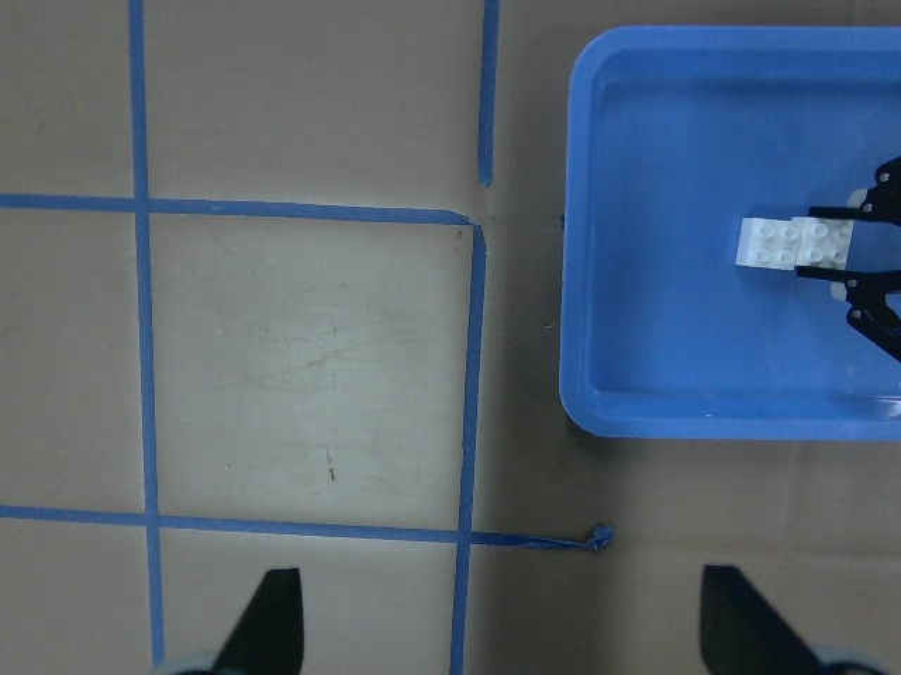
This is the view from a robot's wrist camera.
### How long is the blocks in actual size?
Approx. 7.1 centimeters

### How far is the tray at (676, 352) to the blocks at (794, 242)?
Approx. 10.5 centimeters

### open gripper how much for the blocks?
Approx. 3.2 centimeters

